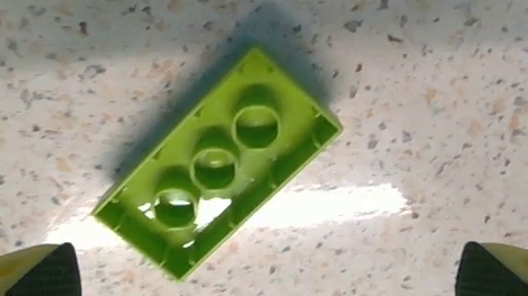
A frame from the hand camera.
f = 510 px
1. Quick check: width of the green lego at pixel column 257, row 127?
3.1 centimeters
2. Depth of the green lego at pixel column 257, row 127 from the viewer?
13.7 centimeters
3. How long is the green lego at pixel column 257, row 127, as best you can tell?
6.2 centimeters
